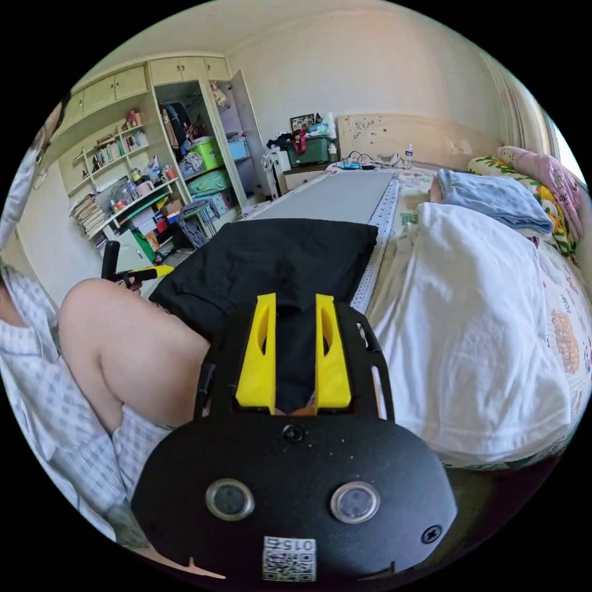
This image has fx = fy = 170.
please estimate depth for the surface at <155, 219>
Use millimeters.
Approximately 1931 millimeters.

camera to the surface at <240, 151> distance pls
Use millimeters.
The camera is 2323 millimeters from the surface at <240, 151>.

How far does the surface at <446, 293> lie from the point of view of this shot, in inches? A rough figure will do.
8 inches, roughly.

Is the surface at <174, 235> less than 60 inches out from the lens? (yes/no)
no

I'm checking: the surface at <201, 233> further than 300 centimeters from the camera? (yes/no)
no

